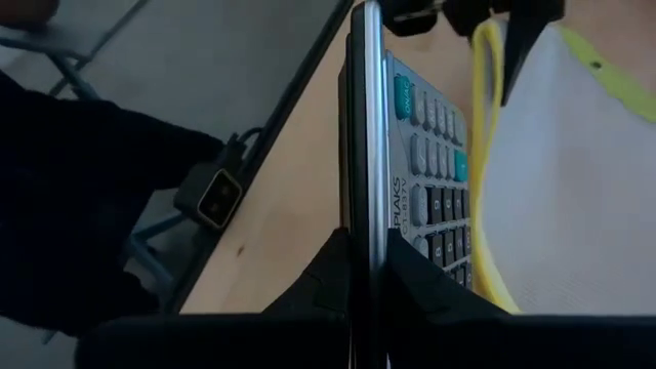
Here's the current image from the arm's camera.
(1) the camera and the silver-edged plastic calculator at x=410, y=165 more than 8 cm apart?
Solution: yes
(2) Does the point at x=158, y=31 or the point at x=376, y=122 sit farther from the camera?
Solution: The point at x=158, y=31, it's more distant.
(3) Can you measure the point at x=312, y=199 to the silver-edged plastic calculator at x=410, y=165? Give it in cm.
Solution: About 19.7 cm.
